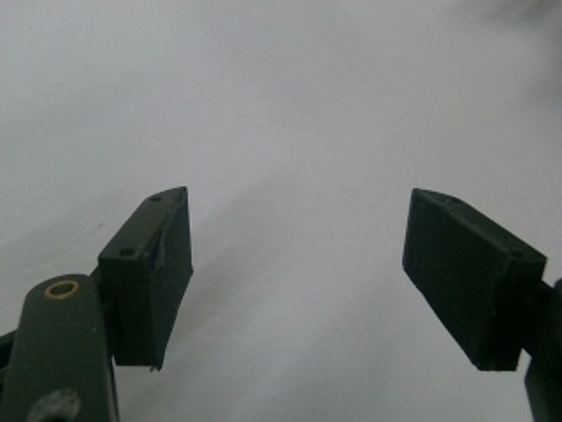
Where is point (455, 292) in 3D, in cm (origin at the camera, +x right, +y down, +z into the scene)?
(3.8, 1.8, 8.5)

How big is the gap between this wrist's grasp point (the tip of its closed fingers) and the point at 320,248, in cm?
5.5

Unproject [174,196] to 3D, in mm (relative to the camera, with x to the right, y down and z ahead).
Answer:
(-27, -4, 95)

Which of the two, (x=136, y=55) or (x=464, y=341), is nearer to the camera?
(x=464, y=341)

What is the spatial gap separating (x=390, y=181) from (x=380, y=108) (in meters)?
0.048

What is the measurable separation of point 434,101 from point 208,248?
16.9 cm

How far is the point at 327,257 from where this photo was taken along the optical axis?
16.3 cm

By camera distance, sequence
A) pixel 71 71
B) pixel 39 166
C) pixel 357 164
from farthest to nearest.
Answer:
pixel 357 164 → pixel 71 71 → pixel 39 166

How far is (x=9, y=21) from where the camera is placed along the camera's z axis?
15.8 cm

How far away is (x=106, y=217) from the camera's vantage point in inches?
5.43

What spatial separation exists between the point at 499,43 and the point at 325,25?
0.484 feet

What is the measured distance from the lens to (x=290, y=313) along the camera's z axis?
5.77 inches

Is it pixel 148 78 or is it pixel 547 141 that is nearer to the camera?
pixel 148 78

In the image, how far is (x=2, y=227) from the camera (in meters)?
0.124

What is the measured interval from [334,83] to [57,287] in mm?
180

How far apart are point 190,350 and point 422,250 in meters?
0.082

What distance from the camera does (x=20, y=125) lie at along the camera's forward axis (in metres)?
0.141

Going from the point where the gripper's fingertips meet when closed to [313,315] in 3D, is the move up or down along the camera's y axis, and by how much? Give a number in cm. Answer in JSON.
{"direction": "down", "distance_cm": 3.9}

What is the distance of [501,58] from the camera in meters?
0.282

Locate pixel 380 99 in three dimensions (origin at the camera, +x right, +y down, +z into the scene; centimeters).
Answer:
(5.6, -6.3, 21.8)

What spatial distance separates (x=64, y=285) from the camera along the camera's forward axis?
68mm

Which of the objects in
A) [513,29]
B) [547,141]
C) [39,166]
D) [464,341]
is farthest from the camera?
[513,29]

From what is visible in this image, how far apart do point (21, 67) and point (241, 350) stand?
0.475ft

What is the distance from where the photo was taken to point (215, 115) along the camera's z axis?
0.175 meters

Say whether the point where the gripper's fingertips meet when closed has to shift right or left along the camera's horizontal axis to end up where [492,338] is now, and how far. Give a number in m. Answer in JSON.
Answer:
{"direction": "right", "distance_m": 0.037}

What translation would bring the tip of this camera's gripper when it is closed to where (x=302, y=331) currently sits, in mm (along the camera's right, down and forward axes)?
(5, 44, 33)

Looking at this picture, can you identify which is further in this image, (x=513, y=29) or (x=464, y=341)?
(x=513, y=29)
